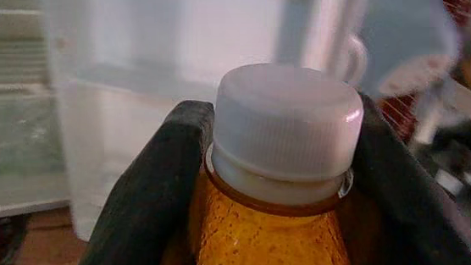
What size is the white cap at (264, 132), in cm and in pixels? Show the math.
Real size ≈ 2.7 cm
Opposite edges: (214, 125), (355, 145)
Apparent size = √((355 − 214)² + (145 − 125)²) = 142 px
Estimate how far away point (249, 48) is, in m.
0.45
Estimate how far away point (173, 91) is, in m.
0.46
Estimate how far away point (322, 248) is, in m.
0.07
